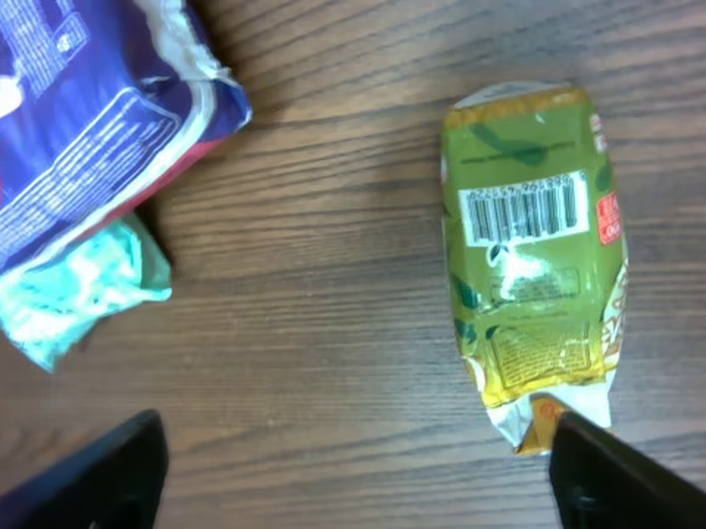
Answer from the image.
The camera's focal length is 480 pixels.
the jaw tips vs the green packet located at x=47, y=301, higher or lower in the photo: lower
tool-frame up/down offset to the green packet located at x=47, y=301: down 4.6 cm
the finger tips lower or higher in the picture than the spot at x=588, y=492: higher
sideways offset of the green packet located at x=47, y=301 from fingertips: left 15.6 cm
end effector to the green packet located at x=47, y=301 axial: 13.5 cm
